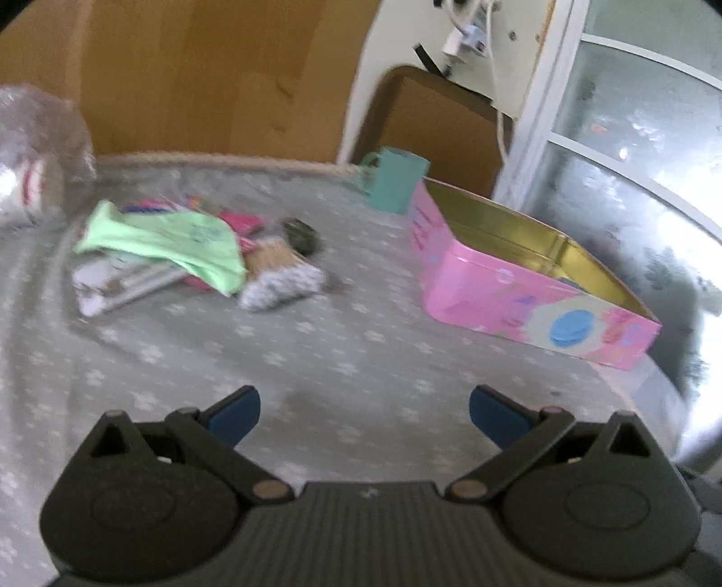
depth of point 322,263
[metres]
Maybe 0.311 metres.
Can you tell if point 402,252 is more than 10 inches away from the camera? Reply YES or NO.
YES
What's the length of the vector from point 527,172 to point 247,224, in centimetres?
I get 60.0 centimetres.
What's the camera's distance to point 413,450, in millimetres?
The camera is 167 millimetres from point 413,450.
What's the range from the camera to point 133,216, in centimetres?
Roughly 24.0 centimetres from the viewpoint.
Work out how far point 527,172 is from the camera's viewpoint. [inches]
It's roughly 24.8 inches from the lens.
